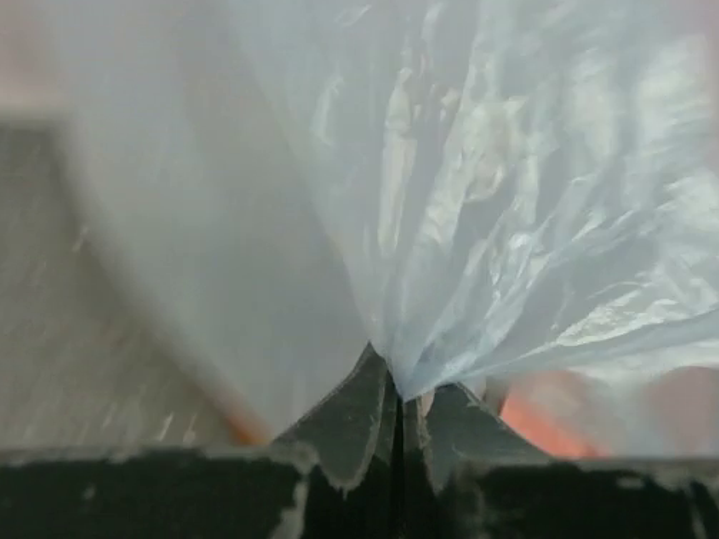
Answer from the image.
Point (328, 403) lies at roughly 95 millimeters from the camera.
Relative to the camera, point (129, 245) sits at a depth of 624 millimeters.
In this image, the depth of point (47, 379) is roughly 526 millimeters.
